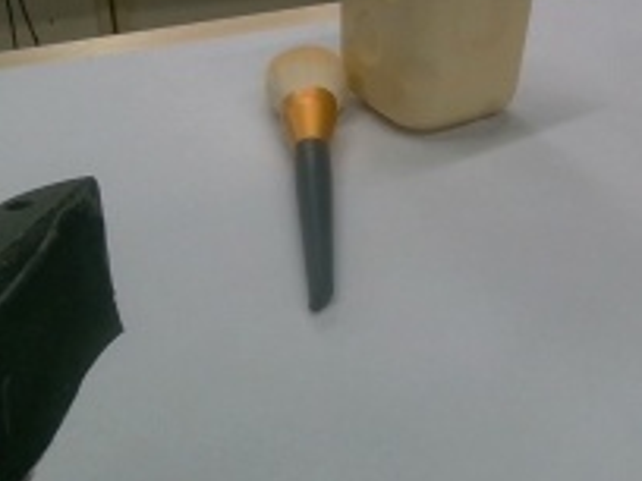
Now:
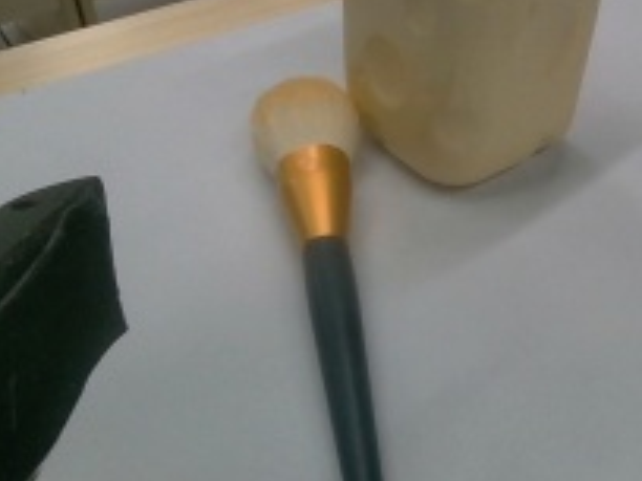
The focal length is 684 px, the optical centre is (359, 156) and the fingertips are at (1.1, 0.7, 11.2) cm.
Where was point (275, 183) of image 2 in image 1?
[279, 118]
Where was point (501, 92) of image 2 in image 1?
[452, 50]
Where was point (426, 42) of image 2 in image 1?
[396, 7]
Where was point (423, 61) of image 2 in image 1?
[394, 23]
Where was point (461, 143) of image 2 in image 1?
[421, 88]
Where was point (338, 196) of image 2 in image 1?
[325, 117]
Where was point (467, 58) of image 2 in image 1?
[425, 18]
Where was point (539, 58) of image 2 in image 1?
[482, 28]
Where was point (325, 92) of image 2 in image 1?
[324, 55]
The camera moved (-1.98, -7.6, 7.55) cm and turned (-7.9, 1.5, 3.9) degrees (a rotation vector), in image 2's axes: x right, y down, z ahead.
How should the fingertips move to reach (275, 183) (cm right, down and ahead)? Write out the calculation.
Match in image 1: (279, 118)
Lens distortion: small
With the camera's turn undone = (279, 118) rotated by (7.9, -1.5, -3.9) degrees = (254, 28)
Disparity in y = 28 − 183 = -155 px
Pixels from centre = 28 − 156 = -128 px
Depth = (focal length × move down − pixels from centre × move ahead) ÷ disparity = (684 × (-7.6) − (-128) × 7.55) ÷ (-155) = (-5198.4 − (-966.4)) ÷ (-155) = -4232 ÷ (-155) = 27.3 cm
Right of the camera = (x − centre x) × depth ÷ focal length = (275 − 359) × 27.3 ÷ 684 = -3.4 cm
Down from the camera = (y − centre y) × depth ÷ focal length = (183 − 156) × 27.3 ÷ 684 = 1.1 cm
From the fingertips = (right, down, depth) − fingertips = (-3.4, 1.1, 27.3) − (1.1, 0.7, 11.2) = (-4.5, 0.4, 16.1) cm
Between the fingers? no
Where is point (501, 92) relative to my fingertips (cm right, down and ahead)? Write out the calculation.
Match in image 1: (452, 50)
Lens distortion: small
With the camera's turn undone = (452, 50) rotated by (7.9, -1.5, -3.9) degrees = (426, -55)
Disparity in y = -55 − 92 = -147 px
Pixels from centre = -55 − 156 = -211 px
Depth = (focal length × move down − pixels from centre × move ahead) ÷ disparity = (684 × (-7.6) − (-211) × 7.55) ÷ (-147) = (-5198.4 − (-1593.05)) ÷ (-147) = -3605.35 ÷ (-147) = 24.5 cm
Right of the camera = (x − centre x) × depth ÷ focal length = (501 − 359) × 24.5 ÷ 684 = 5.1 cm
Down from the camera = (y − centre y) × depth ÷ focal length = (92 − 156) × 24.5 ÷ 684 = -2.3 cm
From the fingertips = (right, down, depth) − fingertips = (5.1, -2.3, 24.5) − (1.1, 0.7, 11.2) = (4.0, -3.0, 13.3) cm
Between the fingers? no
